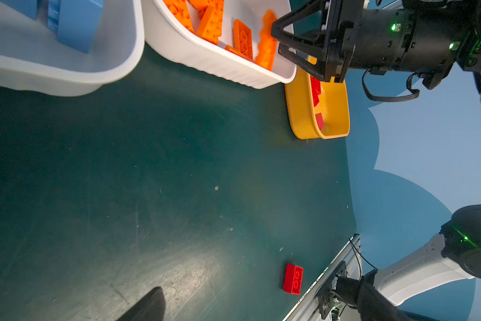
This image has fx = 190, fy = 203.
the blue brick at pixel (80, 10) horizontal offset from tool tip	Left: 11.9 centimeters.
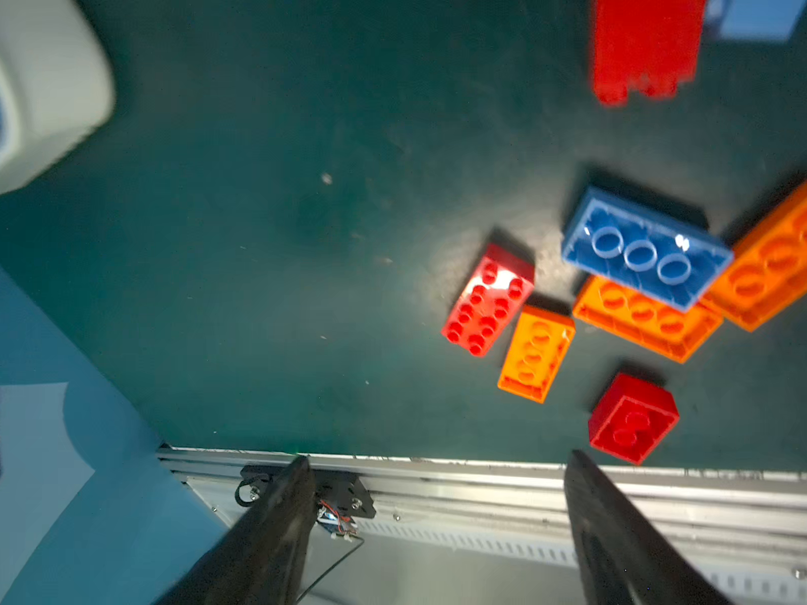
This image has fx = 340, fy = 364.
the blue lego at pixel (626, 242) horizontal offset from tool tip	Right: 9.4 centimeters.
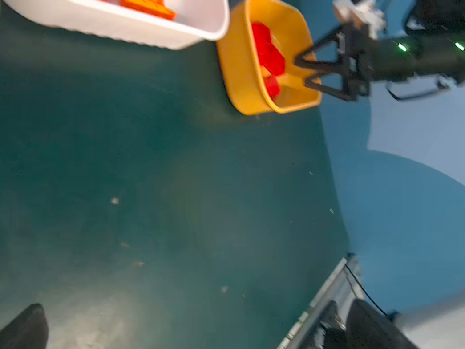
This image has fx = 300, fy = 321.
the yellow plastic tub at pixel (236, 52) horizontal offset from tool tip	Right: 5.3 centimeters.
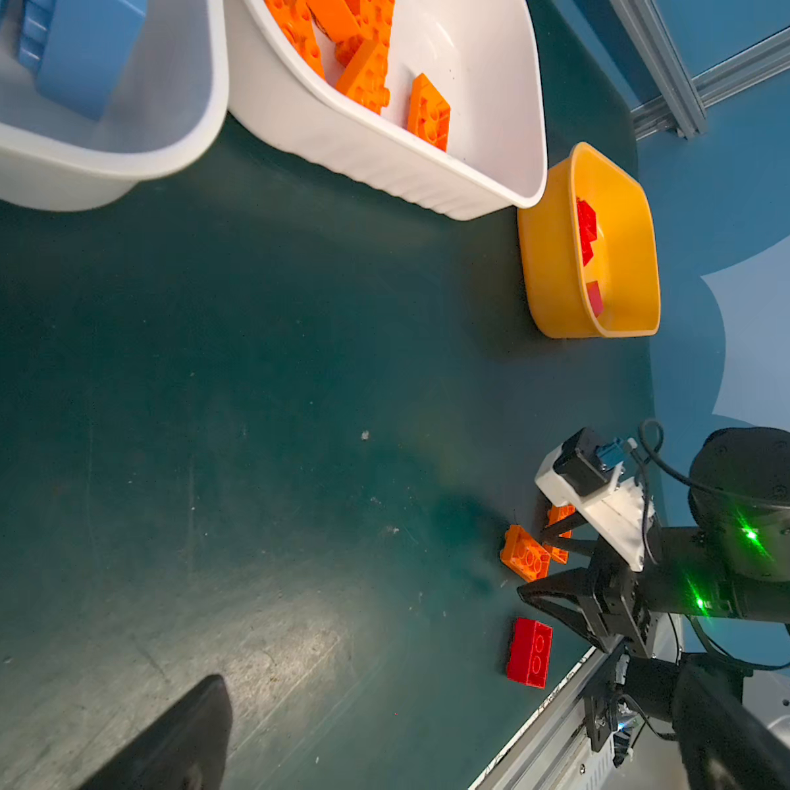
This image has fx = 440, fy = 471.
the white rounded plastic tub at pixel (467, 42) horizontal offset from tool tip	Right: 1.2 centimeters.
